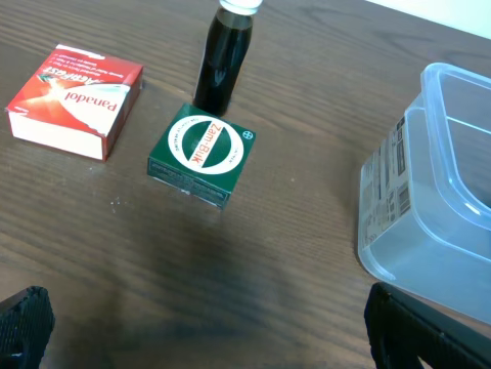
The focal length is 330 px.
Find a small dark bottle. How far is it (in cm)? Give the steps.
Pixel: (231, 29)
Endpoints: (206, 48), (243, 59)
Span in pixels = √((243 − 206)² + (59 − 48)²) = 39 px
Physical span ≈ 2.9 cm
Distance from the camera = focal length × physical span ÷ span in pixels = 330 × 2.9 ÷ 39 = 24.5 cm
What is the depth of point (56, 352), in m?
0.173
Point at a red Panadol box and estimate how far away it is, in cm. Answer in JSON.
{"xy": [70, 107], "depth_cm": 23.4}
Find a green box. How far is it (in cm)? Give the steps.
Pixel: (199, 154)
Endpoints: (161, 136), (241, 171)
Span in pixels = √((241 − 161)² + (171 − 136)²) = 87 px
Physical span ≈ 6.2 cm
Distance from the camera = focal length × physical span ÷ span in pixels = 330 × 6.2 ÷ 87 = 23.5 cm
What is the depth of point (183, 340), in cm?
18.8
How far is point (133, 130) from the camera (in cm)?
26.9
